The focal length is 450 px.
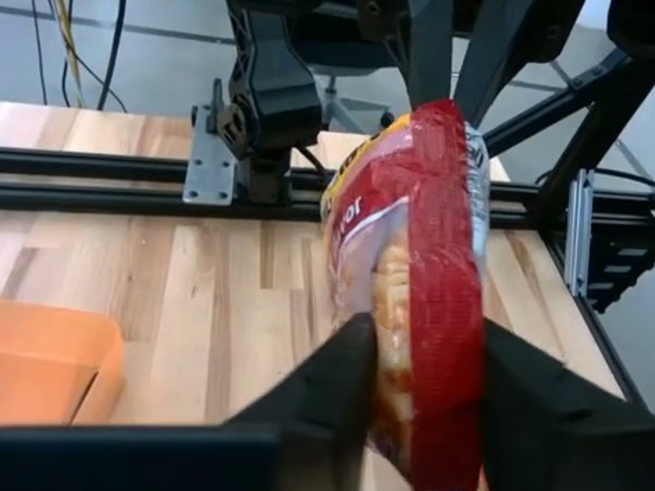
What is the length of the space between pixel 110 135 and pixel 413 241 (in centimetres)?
57.6

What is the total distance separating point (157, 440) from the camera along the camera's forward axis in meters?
0.036

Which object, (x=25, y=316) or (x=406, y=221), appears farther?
(x=25, y=316)

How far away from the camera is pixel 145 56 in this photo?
2.411m

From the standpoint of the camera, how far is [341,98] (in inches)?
82.69

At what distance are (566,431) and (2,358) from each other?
43.9 cm

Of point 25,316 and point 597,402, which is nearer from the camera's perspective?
point 597,402

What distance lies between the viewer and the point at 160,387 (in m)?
0.379

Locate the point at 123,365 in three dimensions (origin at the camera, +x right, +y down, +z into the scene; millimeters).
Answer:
(-167, 99, 387)

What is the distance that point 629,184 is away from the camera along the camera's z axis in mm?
677

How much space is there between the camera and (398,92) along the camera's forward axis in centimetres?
229.1

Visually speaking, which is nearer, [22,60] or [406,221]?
[406,221]

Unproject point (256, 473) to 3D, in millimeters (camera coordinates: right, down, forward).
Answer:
(-6, 18, 36)

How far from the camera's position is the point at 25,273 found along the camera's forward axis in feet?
1.427

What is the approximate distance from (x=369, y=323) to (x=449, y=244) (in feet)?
0.079

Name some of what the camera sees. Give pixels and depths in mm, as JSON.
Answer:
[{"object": "snack bag", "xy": [429, 274], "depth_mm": 85}]

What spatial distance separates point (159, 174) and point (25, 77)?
2.069 m

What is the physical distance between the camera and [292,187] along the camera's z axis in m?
0.536
